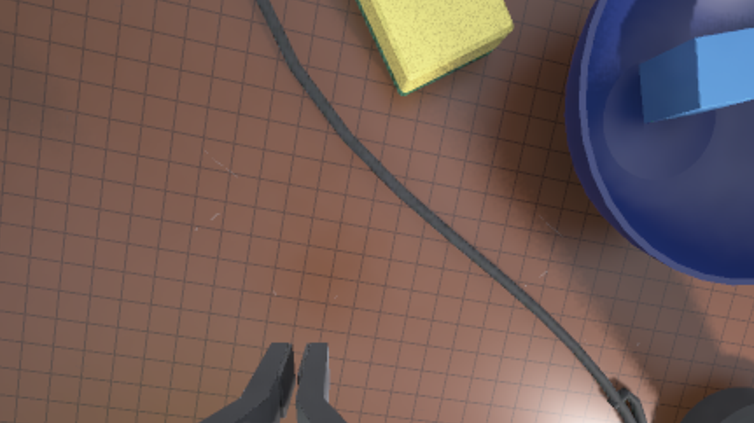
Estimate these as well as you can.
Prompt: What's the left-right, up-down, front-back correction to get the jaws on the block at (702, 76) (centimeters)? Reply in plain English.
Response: Should be 18.8 cm to the right, 11.4 cm up and 6.0 cm forward.

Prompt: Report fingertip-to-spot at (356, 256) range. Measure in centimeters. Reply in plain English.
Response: My estimate: 7.4 cm.

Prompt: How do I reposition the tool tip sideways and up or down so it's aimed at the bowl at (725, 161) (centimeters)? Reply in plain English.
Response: 23.8 cm to the right and 7.2 cm up, then it's aligned.

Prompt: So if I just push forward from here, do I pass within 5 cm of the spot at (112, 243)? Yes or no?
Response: no

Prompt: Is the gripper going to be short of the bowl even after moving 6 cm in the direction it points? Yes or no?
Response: yes

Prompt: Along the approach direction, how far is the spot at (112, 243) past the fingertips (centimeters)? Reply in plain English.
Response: Still 6.2 cm.

